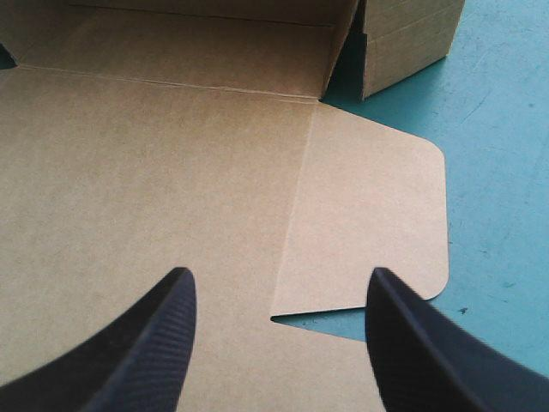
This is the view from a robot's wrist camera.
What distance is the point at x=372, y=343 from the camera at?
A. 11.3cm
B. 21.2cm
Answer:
A
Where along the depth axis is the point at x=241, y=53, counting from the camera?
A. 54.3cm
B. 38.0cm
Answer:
B
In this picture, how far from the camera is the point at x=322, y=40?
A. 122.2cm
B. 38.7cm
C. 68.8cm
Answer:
B
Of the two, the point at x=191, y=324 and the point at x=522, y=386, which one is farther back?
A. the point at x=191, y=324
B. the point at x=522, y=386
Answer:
A
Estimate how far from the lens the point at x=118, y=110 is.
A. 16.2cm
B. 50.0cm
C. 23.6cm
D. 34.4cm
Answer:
D
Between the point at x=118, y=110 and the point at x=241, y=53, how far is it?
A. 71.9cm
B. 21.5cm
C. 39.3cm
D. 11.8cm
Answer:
D
